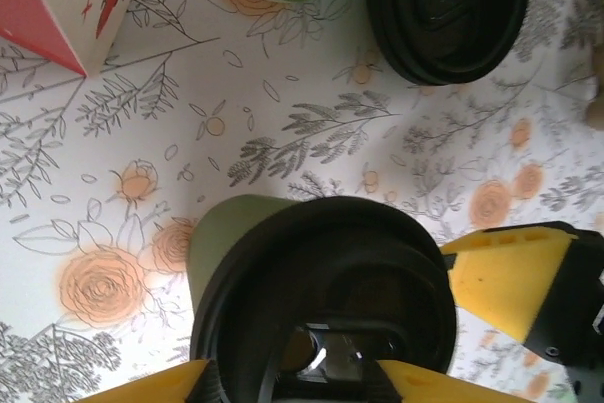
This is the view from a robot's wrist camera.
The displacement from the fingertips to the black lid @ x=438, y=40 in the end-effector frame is 8.1 cm right, 7.6 cm up and 17.1 cm forward.
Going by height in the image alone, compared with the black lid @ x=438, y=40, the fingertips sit lower.
